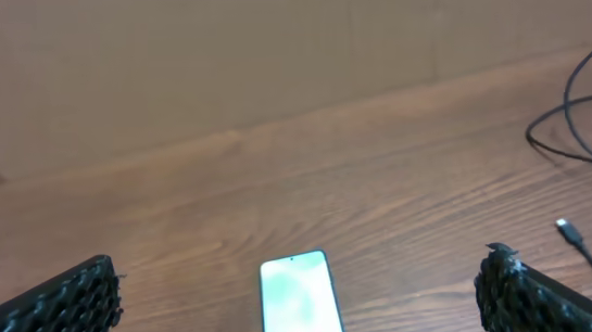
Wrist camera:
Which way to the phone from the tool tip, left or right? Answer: right
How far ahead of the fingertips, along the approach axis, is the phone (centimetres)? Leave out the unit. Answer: 16.3
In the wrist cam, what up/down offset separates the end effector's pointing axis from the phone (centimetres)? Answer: 22.8 down
